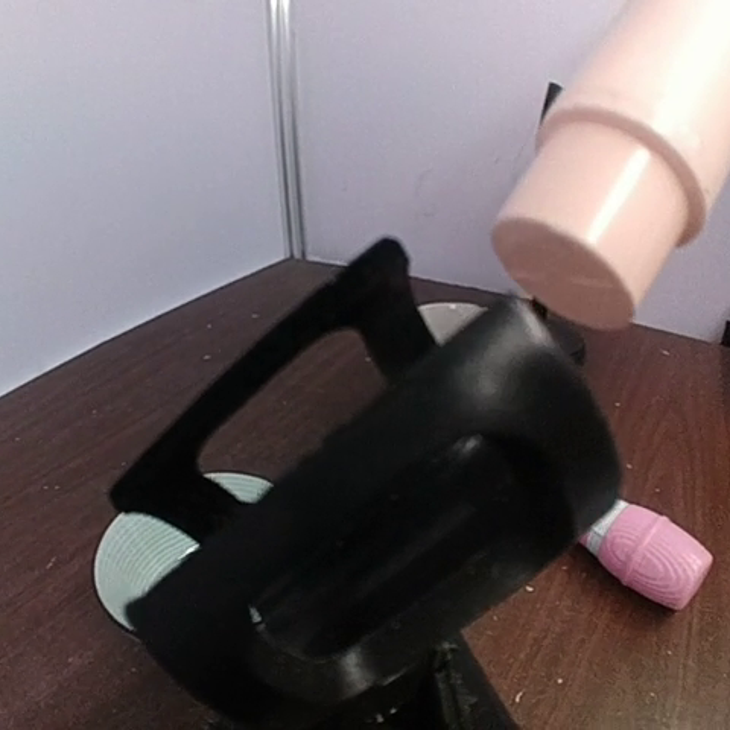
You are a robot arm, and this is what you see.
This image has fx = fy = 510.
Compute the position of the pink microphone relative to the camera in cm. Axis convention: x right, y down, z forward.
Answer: 15.4, 9.0, 23.4
